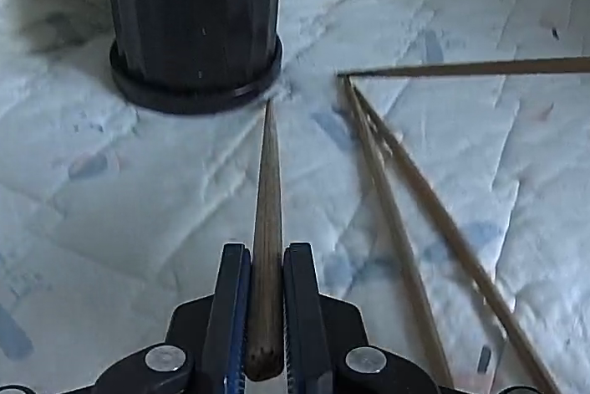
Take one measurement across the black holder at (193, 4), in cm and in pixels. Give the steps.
Physical size ≈ 9.7 cm
Edges: (112, 8), (278, 9)
Size in the image = √((278 − 112)² + (9 − 8)²) = 166 px
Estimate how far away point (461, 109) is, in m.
0.319
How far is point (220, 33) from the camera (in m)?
0.283
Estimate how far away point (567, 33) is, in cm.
40.6
